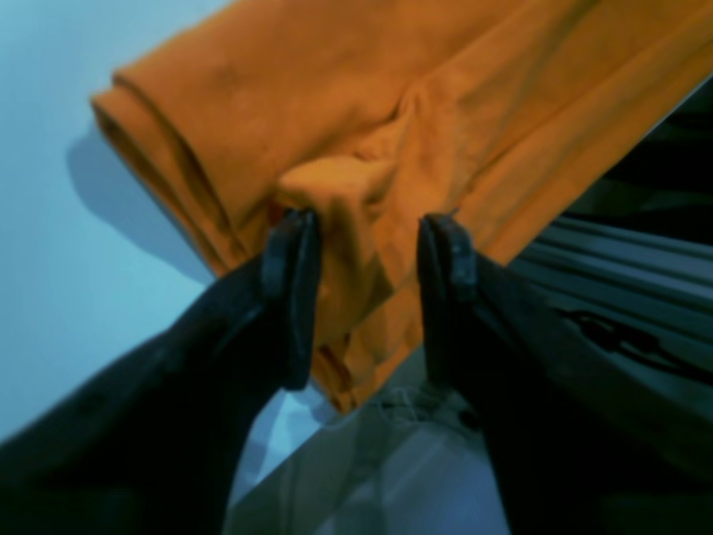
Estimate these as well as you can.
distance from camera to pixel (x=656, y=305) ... 32.7 centimeters.
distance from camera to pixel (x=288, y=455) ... 18.0 centimeters.
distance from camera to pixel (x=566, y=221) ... 40.0 centimeters.
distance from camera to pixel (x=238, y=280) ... 8.4 centimeters.
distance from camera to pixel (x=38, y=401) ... 12.4 centimeters.
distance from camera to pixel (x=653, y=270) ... 32.1 centimeters.
